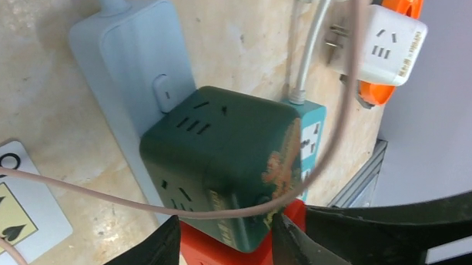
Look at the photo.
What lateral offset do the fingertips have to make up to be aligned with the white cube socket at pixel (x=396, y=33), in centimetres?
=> Right by 14.7cm
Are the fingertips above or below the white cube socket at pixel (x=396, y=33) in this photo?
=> Below
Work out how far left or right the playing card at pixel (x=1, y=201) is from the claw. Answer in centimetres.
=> Left by 10.2cm
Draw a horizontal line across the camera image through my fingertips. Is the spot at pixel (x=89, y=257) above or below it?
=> Below
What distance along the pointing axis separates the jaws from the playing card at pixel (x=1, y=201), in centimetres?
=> 0.6cm
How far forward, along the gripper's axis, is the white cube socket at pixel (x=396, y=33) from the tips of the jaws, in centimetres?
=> 20.2cm
